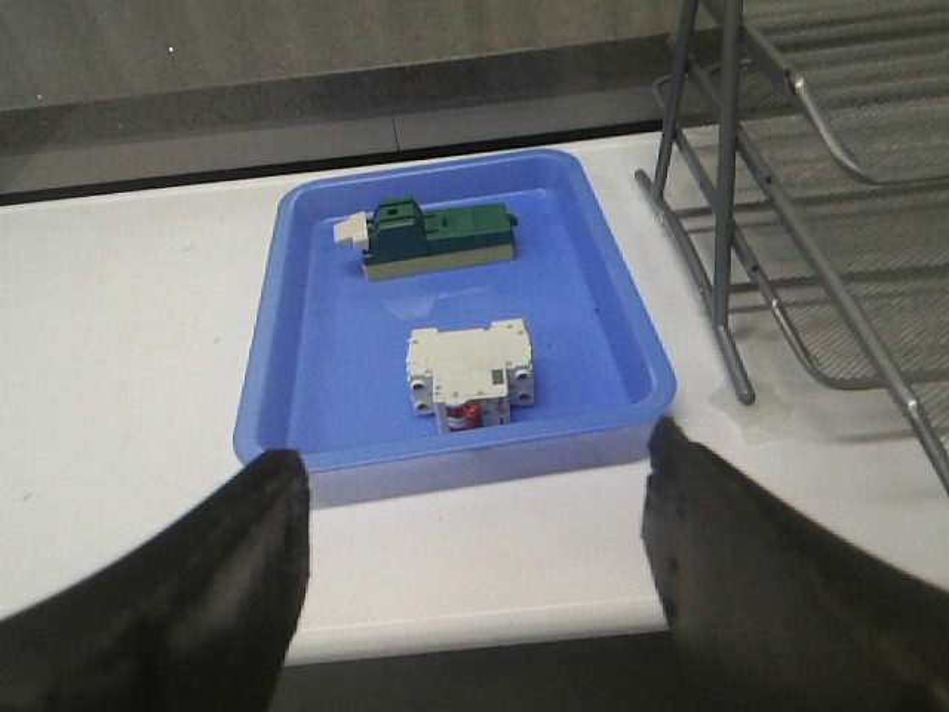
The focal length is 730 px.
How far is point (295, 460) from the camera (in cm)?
10.9
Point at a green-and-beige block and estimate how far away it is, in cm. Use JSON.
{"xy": [438, 239], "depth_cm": 54.6}
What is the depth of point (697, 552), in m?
0.096
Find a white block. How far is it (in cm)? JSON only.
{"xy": [472, 376], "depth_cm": 42.8}
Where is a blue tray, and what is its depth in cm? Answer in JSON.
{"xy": [319, 430], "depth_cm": 45.3}
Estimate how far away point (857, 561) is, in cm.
7.7
